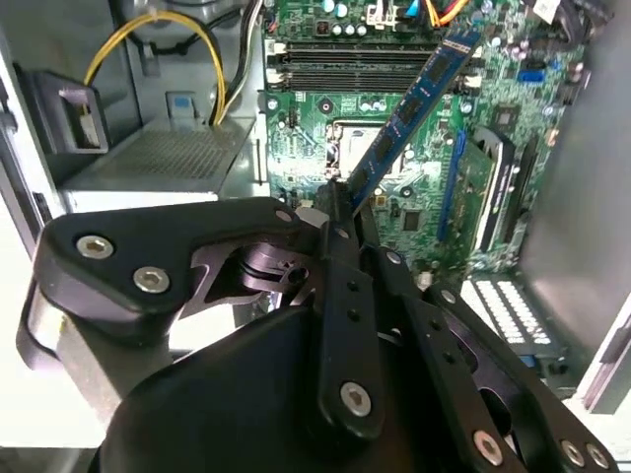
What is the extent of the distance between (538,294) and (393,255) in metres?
0.292

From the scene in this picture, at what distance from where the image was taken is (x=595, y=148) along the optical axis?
283 millimetres

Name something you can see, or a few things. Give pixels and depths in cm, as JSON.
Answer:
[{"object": "ram", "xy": [414, 103], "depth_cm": 14.6}, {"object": "green motherboard", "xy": [307, 148], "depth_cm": 33.4}]

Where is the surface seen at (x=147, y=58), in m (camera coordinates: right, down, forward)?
(-0.132, -0.139, 0.307)

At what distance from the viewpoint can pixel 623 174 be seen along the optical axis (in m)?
0.258

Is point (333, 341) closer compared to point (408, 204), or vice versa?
point (333, 341)

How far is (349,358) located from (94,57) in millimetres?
254

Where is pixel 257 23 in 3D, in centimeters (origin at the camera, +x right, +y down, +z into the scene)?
(-4.1, -15.4, 28.4)

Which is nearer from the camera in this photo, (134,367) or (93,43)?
(134,367)

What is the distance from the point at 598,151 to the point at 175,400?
32.9 centimetres

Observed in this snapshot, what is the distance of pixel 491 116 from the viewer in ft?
1.042

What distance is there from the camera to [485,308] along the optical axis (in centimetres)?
35.5

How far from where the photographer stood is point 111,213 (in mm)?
83

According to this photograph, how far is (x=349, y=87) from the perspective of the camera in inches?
12.04

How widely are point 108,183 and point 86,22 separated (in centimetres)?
12.2

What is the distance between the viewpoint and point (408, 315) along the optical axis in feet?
0.320

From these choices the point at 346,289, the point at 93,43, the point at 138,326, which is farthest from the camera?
the point at 93,43

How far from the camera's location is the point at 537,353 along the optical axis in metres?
0.306
